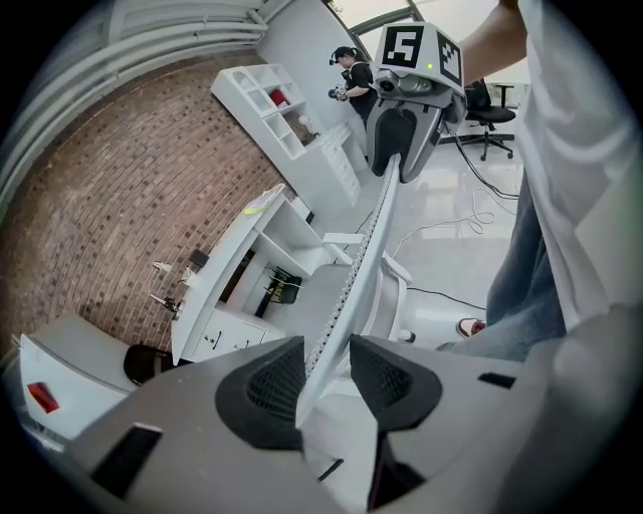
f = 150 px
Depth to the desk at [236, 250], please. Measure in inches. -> 29.3 inches
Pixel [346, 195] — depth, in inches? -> 61.0 inches
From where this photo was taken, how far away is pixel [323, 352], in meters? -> 0.097 meters
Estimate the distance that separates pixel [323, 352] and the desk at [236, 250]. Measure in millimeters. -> 806 millimeters
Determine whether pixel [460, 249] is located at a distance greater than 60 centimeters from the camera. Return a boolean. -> True
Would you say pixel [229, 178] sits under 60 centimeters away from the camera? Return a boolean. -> False
